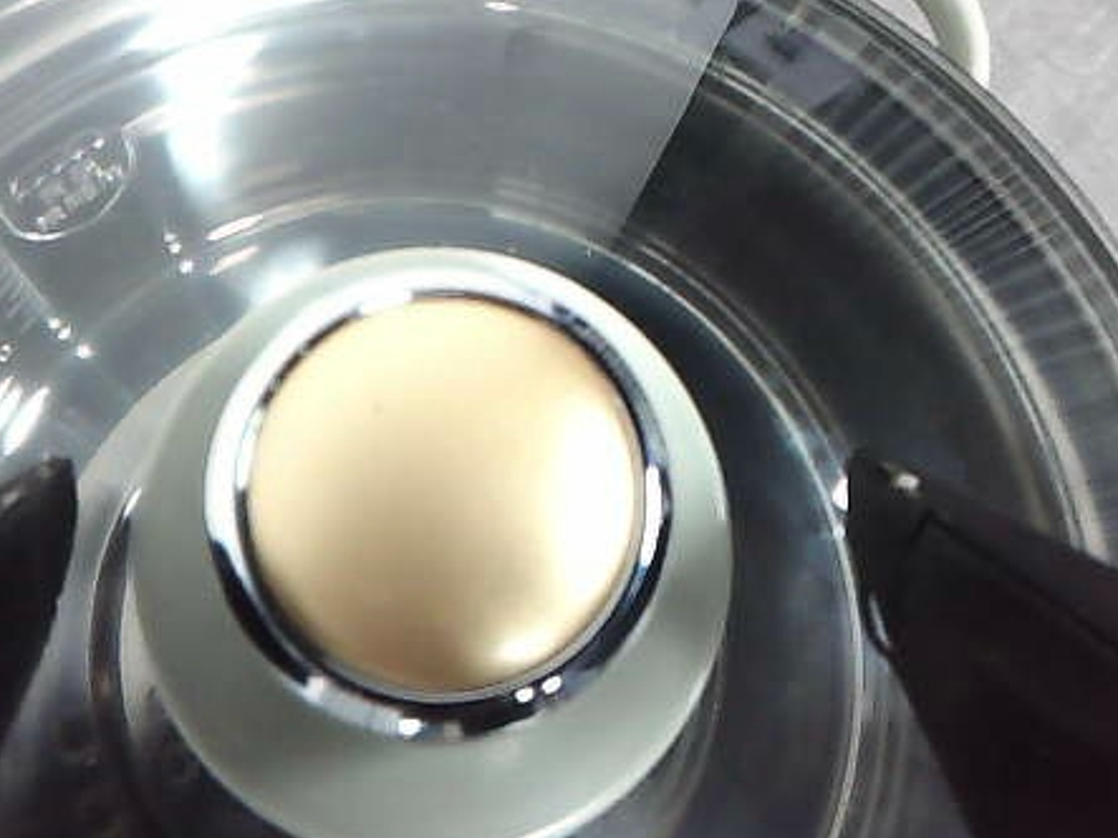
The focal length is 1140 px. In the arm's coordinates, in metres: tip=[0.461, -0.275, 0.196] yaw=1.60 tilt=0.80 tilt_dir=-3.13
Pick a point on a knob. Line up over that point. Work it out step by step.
Knob: pixel (445, 523)
Going straight down, the gripper lands at: (462, 490)
Gap right in the image ≈ -0.001 m
Gap up in the image ≈ -0.008 m
Image right, in the arm's axes = (cos(yaw), sin(yaw)) = (cos(1.60), sin(1.60)) = (-0.029, 1.000)
Image up, in the arm's axes = (-sin(yaw), cos(yaw)) = (-1.000, -0.029)
Move = gap right * image right + gap up * image up = -0.001 * (-0.029, 1.000) + (-0.008) * (-1.000, -0.029) = (0.008, -0.001) m
Goal = tip + move = (0.461, -0.275) + (0.008, -0.001) = (0.469, -0.276) m
Length of the move = sqrt(0.008^2 + (-0.001)^2) = 0.008 m
Already lined up (within 0.02 m)? 0.008 < 0.02, so yes
